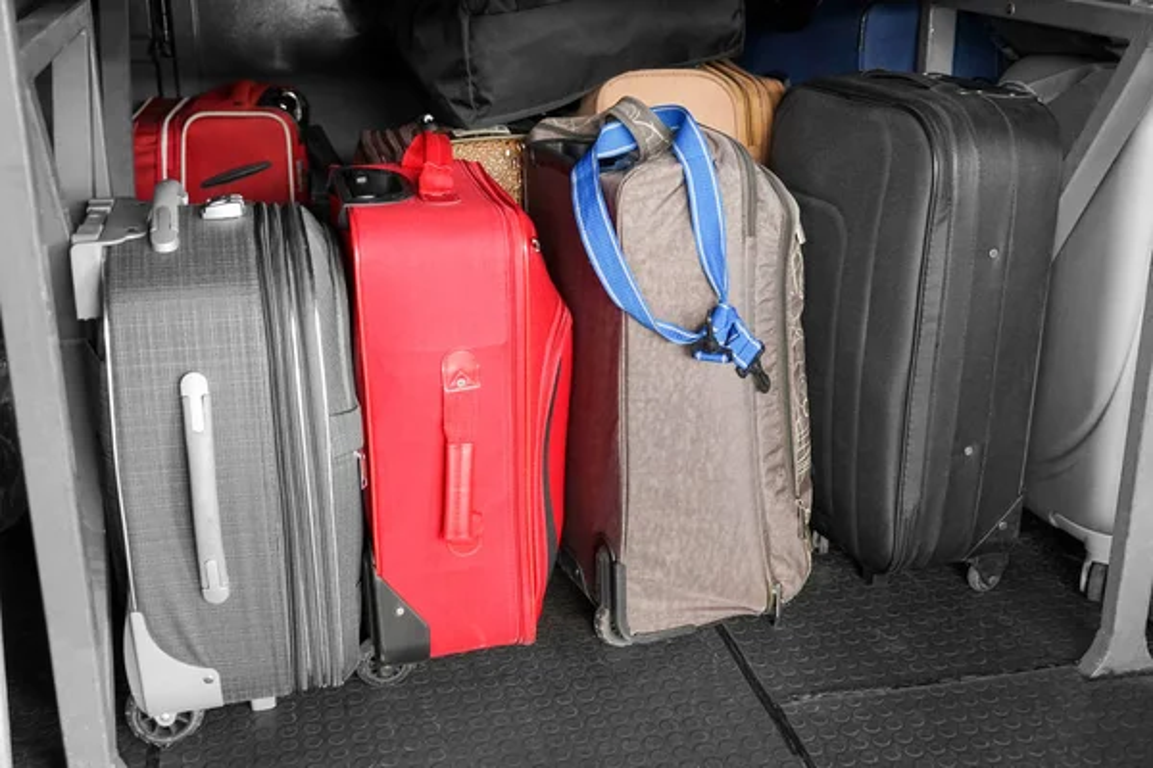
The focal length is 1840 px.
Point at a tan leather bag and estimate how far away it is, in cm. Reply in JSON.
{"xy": [704, 98], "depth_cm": 270.2}
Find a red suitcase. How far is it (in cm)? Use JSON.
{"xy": [452, 406], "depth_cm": 223.7}
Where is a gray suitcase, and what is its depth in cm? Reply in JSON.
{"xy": [227, 452], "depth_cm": 213.4}
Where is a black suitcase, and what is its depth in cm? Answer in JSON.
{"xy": [919, 308], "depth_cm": 237.2}
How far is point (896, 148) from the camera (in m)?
2.366
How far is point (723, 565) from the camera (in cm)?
241.9
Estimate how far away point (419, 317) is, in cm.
220.6
